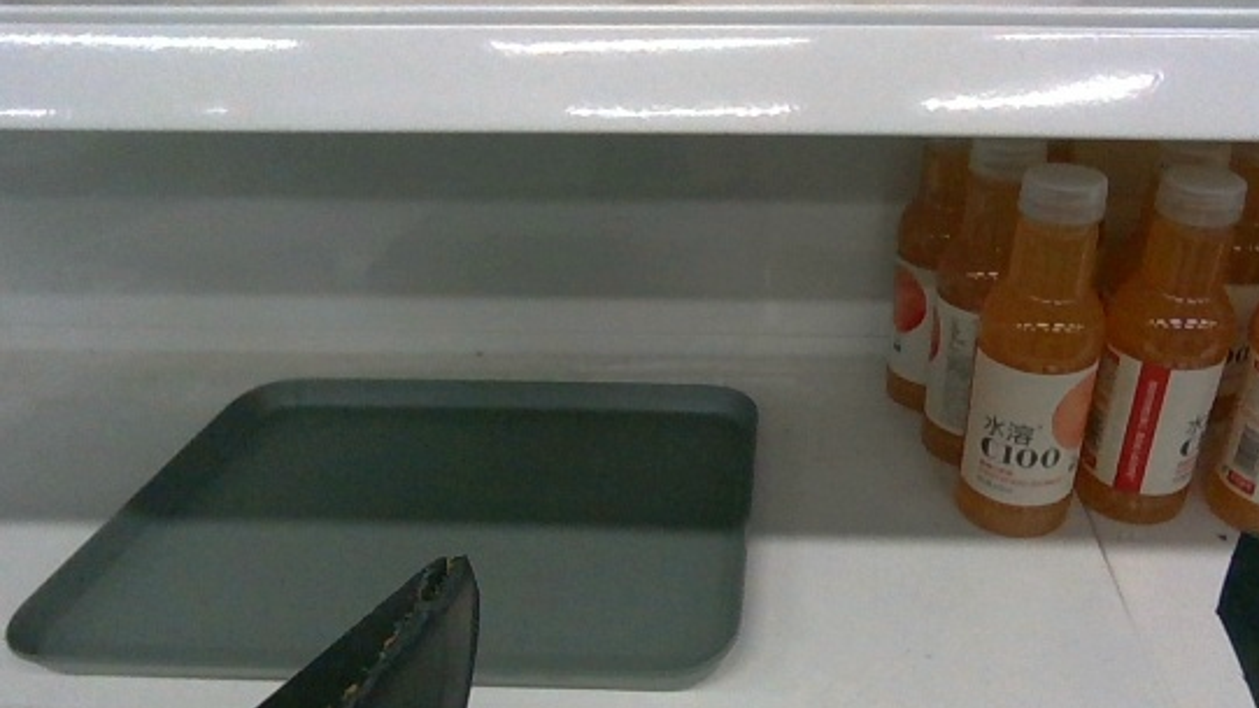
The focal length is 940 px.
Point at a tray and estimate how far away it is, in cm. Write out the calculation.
Pixel: (517, 541)
Endpoints: (111, 521), (744, 539)
Size in pixels = √((744 - 111)² + (539 - 521)²) = 633 px
Real size ≈ 34.5 cm
Depth = focal length · real size / size in pixels = 940 · 34.5 / 633 = 51.2 cm
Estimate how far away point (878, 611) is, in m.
0.456
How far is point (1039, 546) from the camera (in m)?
0.500
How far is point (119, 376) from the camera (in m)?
0.670
